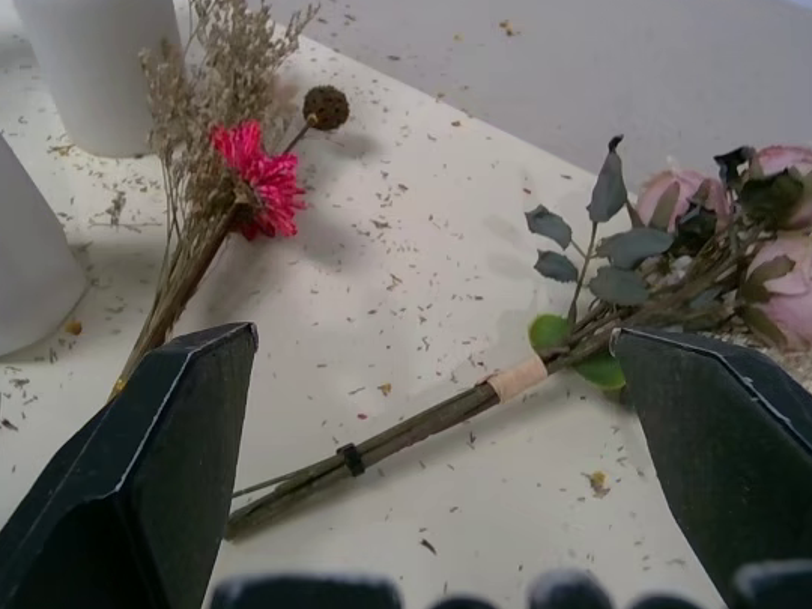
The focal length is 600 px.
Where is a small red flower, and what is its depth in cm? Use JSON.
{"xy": [269, 175], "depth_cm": 27.3}
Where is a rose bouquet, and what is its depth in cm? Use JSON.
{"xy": [728, 250], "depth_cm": 25.8}
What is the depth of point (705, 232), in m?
0.262
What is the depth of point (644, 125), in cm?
43.0
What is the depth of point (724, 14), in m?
0.580
